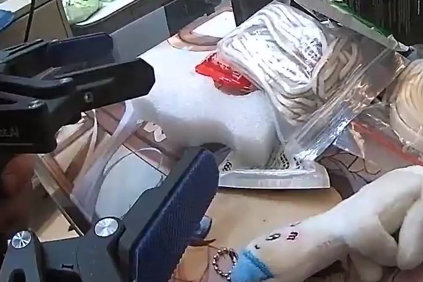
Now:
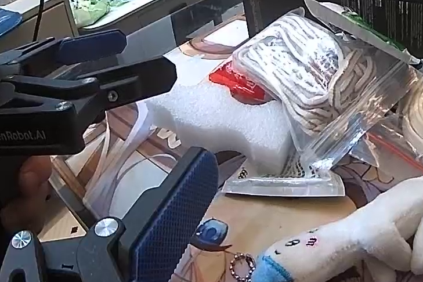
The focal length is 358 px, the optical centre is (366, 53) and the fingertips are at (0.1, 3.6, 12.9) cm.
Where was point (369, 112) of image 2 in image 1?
[354, 101]
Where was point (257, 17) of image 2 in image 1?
[243, 6]
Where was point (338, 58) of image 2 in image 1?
[322, 46]
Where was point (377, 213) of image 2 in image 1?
[360, 206]
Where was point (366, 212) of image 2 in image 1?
[349, 205]
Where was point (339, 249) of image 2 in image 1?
[320, 244]
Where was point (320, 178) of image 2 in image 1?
[304, 169]
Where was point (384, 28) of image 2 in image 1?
[371, 15]
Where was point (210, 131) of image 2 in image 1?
[192, 123]
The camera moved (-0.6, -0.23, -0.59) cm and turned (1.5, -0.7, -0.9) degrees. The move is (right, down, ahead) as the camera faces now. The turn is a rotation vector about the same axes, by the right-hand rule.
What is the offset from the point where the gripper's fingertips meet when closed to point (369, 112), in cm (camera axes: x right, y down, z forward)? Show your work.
In image 1: (354, 101)
Lens distortion: too large to triangulate
Depth by eye ≈ 18.5 cm
Right of the camera = (x − centre x) × depth / focal length = (369 − 366) × 18.5 / 358 = 0.2 cm
Down from the camera = (y − centre y) × depth / focal length = (112 − 53) × 18.5 / 358 = 3.0 cm
From the fingertips = (right, down, depth) − fingertips = (0.2, 3.0, 18.5) − (0.1, 3.6, 12.9) = (0.1, -0.6, 5.6) cm
If I closed now, would that point be between the fingertips? no
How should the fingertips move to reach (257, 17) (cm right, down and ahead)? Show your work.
In image 1: (243, 6)
Lens distortion: small
With the camera's turn undone = (243, 6) rotated by (-1.5, 0.7, 0.9) degrees = (249, 14)
Parallax in x = 249 − 257 = -8 px, too small to triangulate
Depth by eye ≈ 30.5 cm
Right of the camera ≈ -9.6 cm
Down from the camera ≈ -3.2 cm
From the fingertips = (right, down, depth) − fingertips = (-9.6, -3.2, 30.5) − (0.1, 3.6, 12.9) = (-9.7, -6.8, 17.6) cm
If I closed now, would that point be between the fingertips? no
